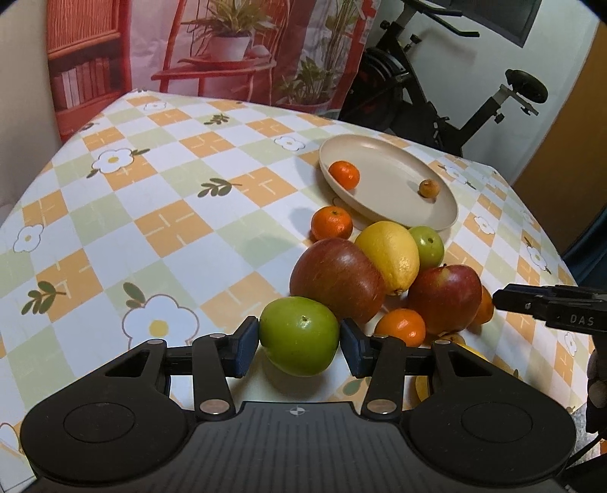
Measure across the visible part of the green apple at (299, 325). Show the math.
Physical span ≈ 4.3 cm
Opposite edges: (299, 296), (299, 376)
Span in pixels = 376 - 296 = 80 px
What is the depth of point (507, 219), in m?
0.42
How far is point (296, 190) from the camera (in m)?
0.31
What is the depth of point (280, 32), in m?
0.74
